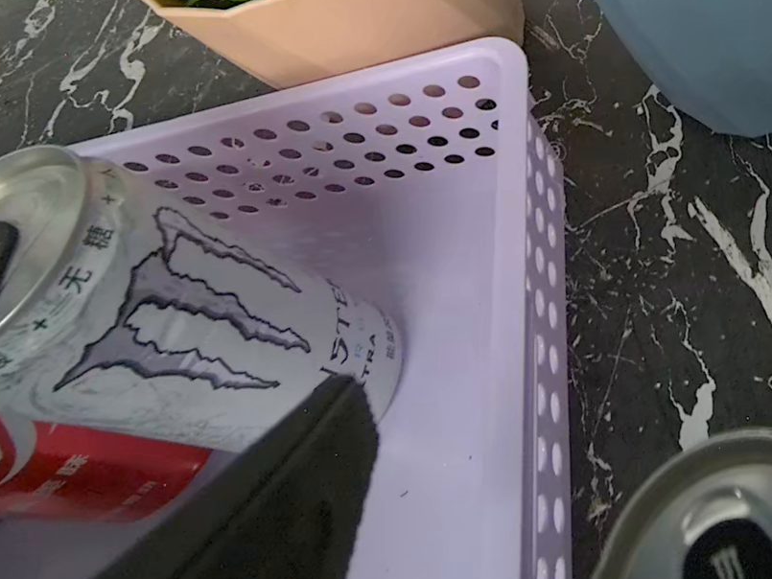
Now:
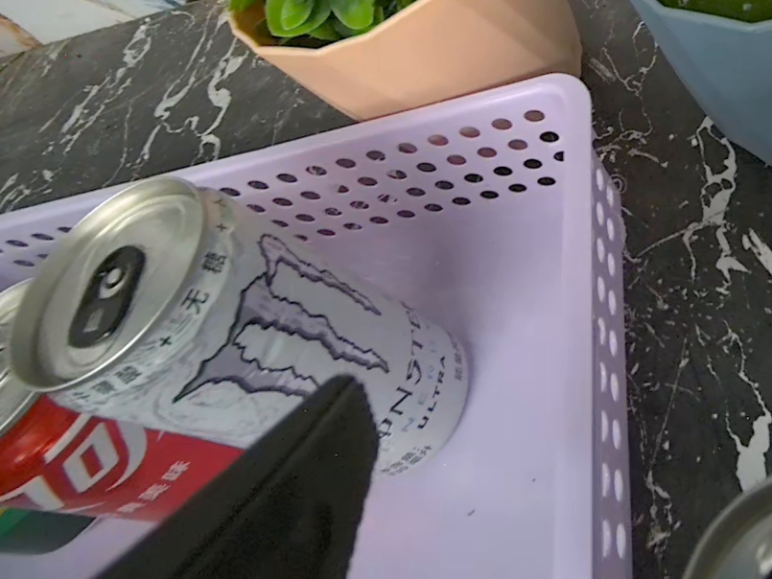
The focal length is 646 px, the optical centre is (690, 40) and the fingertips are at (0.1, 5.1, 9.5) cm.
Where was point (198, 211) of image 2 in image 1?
[80, 182]
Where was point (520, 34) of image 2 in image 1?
out of view
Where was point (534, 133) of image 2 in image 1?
[469, 101]
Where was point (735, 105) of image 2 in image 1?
[680, 70]
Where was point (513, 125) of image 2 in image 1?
[446, 91]
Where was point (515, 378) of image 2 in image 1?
[450, 354]
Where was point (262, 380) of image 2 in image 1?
[161, 363]
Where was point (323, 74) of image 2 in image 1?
[235, 37]
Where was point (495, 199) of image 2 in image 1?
[430, 171]
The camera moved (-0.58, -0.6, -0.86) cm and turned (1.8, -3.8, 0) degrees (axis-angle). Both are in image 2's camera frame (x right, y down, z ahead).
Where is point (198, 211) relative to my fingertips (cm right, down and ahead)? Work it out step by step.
Match in image 1: (80, 182)
Lens distortion: small
With the camera's turn undone = (80, 182) rotated by (-1.8, 3.8, 0) degrees = (152, 195)
Parallax in x = 152 - 198 = -46 px
Pixels from centre = 152 - 690 = -538 px
Depth = (focal length * move right - pixels from centre * move ahead) / parallax = (646 * (-0.58) - (-538) * (-0.86)) / (-46) = (-374.68 - 462.68) / (-46) = -837.36 / (-46) = 18.2 cm
Right of the camera ~ -13.9 cm
Down from the camera ~ 4.5 cm
Offset = (right, down, depth) - fingertips = (-13.9, 4.5, 18.2) - (0.1, 5.1, 9.5) = (-14.0, -0.6, 8.7) cm
Between the fingers? no
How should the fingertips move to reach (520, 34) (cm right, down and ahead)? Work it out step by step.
Match in image 1: out of view, so can't triangulate
Depth ~ 29.3 cm
Right of the camera = (x - centre x) * depth / focal length = (520 - 690) * 29.3 / 646 = -7.7 cm
Down from the camera = (y - centre y) * depth / focal length = (34 - 40) * 29.3 / 646 = -0.3 cm
Offset = (right, down, depth) - fingertips = (-7.7, -0.3, 29.3) - (0.1, 5.1, 9.5) = (-7.8, -5.4, 19.8) cm
Between the fingers? no
